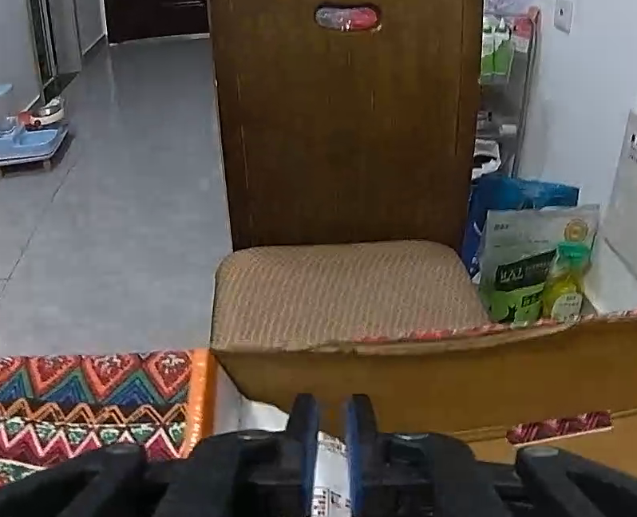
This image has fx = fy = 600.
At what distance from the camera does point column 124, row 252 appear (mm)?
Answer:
1748 mm
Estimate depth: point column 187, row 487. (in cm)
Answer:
8.0 cm
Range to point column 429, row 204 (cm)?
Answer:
87.5 cm
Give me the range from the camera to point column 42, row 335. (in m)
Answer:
1.430 m
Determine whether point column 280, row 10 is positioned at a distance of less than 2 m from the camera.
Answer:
yes
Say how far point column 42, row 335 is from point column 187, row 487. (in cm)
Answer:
152.9 cm
